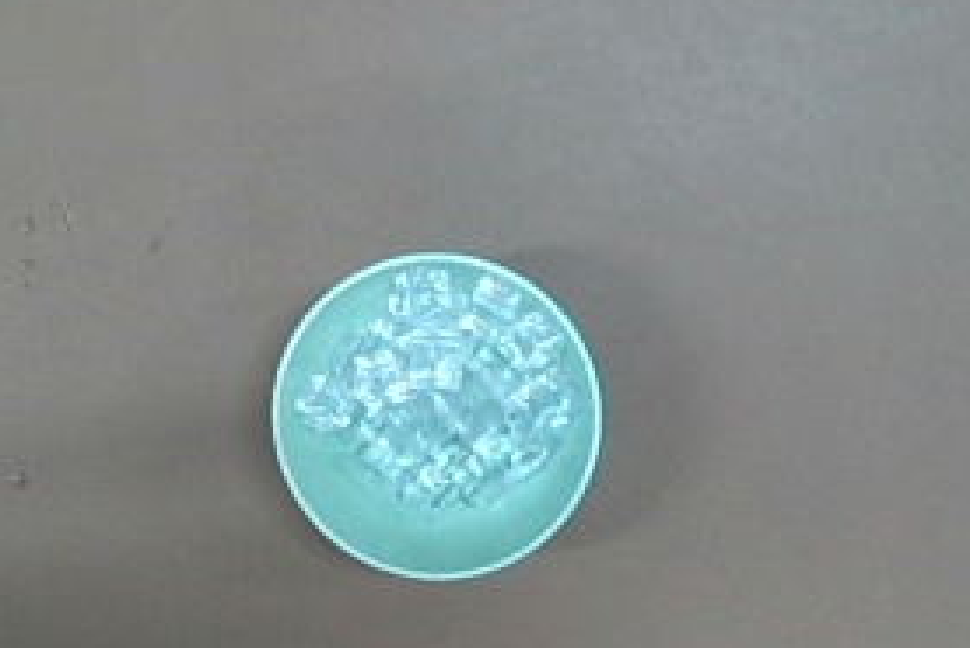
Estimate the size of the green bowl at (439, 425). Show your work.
Actual size ≈ 13.7 cm
Edges: (271, 416), (604, 416)
Apparent size = 604 - 271 = 333 px
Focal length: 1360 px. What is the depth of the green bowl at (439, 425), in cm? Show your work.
Distance from the camera = focal length × actual size / apparent size = 1360 × 13.7 / 333 = 56.0 cm
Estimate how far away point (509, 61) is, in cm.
56.9
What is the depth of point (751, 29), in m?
0.563
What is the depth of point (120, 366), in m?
0.602
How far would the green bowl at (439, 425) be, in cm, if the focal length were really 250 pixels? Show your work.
Distance from the camera = focal length × actual size / apparent size = 250 × 13.7 / 333 = 10.3 cm
